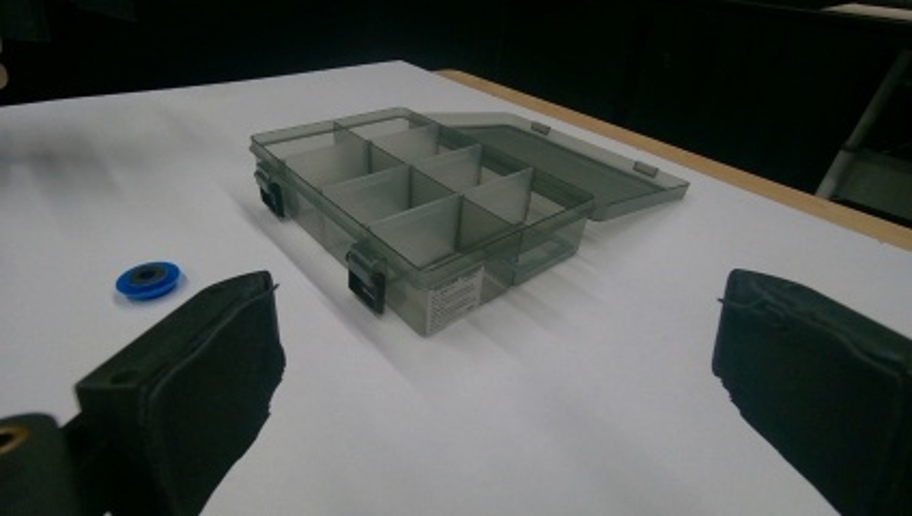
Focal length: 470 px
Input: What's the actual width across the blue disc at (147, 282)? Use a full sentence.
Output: The estimated width of the blue disc at (147, 282) is 2.9 cm.
